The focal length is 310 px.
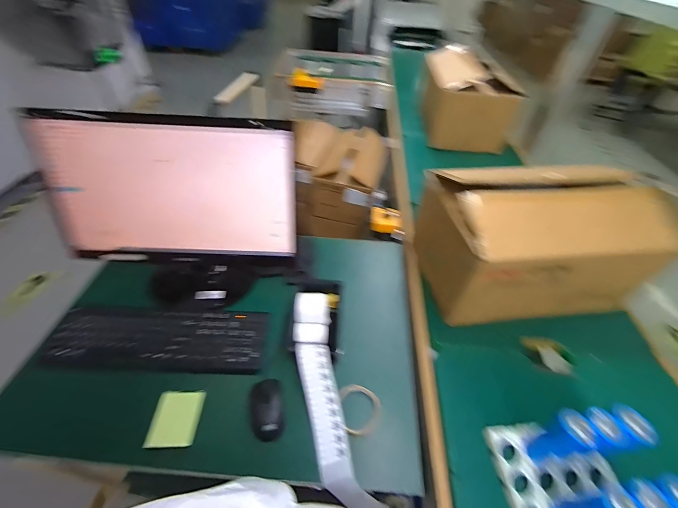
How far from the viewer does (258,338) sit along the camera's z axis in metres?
0.686

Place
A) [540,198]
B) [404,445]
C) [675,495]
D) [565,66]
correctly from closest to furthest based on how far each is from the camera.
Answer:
1. [675,495]
2. [540,198]
3. [404,445]
4. [565,66]

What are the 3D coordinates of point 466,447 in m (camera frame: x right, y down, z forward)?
(0.266, 0.402, 0.640)

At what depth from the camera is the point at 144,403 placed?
2.090 feet

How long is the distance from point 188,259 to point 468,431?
28.91 inches

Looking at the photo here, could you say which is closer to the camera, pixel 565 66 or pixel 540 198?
pixel 540 198

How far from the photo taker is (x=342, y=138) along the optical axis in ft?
5.436

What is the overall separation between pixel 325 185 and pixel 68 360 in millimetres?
1089

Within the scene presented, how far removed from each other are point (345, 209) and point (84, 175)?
1.014 metres

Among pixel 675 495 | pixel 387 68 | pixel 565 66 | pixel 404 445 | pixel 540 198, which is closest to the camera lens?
pixel 675 495

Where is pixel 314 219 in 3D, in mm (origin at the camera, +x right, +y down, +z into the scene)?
(-121, -170, 1526)

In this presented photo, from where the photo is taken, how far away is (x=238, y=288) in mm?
784

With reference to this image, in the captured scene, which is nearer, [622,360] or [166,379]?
[166,379]

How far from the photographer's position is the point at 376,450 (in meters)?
0.742

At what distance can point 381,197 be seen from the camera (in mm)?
1451

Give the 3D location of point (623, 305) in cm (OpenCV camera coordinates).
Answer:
(74.2, 13.5, 79.5)

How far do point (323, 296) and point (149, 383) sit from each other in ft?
1.318

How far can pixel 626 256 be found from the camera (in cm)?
55.3

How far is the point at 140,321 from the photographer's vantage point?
695 millimetres

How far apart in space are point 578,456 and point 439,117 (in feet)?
3.726

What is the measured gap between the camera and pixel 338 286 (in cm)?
74.1

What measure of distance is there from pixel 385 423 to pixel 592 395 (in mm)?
513
